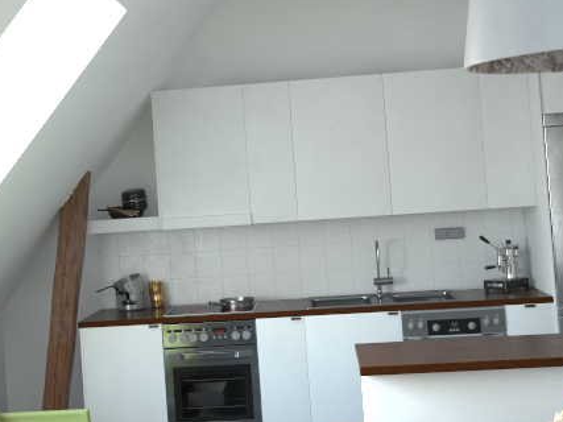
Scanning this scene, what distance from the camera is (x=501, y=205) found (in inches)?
296

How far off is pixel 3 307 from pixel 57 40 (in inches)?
120

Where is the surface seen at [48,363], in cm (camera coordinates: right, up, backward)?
(-150, -98, -749)

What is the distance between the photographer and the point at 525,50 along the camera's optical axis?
268 centimetres

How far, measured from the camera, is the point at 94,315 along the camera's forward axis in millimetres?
7691

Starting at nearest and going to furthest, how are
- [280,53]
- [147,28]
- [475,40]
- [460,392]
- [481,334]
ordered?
[475,40]
[460,392]
[147,28]
[481,334]
[280,53]

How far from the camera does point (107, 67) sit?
601 centimetres

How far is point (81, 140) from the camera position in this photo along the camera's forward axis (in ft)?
21.8

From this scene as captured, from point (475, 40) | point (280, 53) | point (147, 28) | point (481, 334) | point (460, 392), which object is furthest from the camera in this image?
point (280, 53)

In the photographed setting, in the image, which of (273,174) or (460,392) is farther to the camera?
(273,174)

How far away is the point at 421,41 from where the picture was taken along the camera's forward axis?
26.2ft

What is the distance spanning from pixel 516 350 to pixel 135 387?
2927 millimetres

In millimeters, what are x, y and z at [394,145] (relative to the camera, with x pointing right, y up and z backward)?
(719, 420, -7540)

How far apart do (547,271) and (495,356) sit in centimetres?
244

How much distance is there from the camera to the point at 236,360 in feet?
24.0

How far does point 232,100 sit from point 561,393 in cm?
330

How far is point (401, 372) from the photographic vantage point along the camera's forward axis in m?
4.95

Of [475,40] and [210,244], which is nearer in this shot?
[475,40]

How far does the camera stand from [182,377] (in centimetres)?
734

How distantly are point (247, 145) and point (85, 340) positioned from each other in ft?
5.31

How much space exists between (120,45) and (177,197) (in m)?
1.83

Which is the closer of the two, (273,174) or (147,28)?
(147,28)

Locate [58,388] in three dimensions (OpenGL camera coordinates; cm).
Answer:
(-143, -114, -749)
